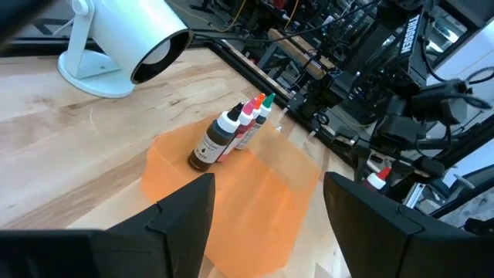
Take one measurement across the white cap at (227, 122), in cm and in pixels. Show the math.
Actual span: about 2.7 cm
Edges: (220, 116), (235, 129)
Apparent span = sqrt((235 - 220)^2 + (129 - 116)^2) = 20 px
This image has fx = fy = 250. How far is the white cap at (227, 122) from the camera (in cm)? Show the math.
Depth = focal length * actual span / apparent span = 250 * 2.7 / 20 = 33.8 cm
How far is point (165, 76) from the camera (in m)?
0.51
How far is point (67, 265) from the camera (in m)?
0.04
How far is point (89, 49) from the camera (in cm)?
40.3
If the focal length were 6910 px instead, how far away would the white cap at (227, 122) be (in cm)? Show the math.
Depth = focal length * actual span / apparent span = 6910 * 2.7 / 20 = 932.9 cm
